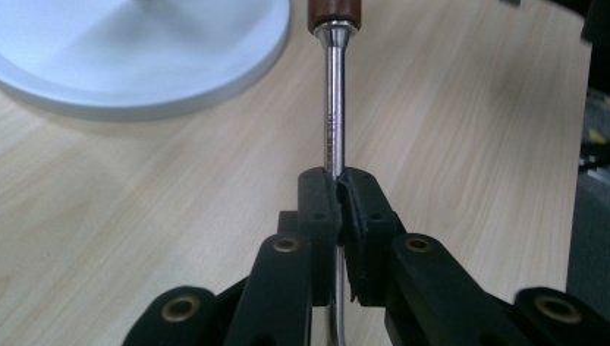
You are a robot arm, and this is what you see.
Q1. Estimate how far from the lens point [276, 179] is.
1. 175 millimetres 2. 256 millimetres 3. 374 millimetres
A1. 1

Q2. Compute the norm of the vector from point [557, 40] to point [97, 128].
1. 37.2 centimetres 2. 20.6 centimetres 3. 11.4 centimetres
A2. 1

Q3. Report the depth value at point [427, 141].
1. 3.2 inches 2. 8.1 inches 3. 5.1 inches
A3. 2

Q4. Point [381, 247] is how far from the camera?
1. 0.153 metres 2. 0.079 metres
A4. 2

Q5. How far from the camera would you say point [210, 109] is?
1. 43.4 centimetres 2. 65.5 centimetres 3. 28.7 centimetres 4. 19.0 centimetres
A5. 4

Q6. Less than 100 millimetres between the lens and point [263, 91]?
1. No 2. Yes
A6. 1

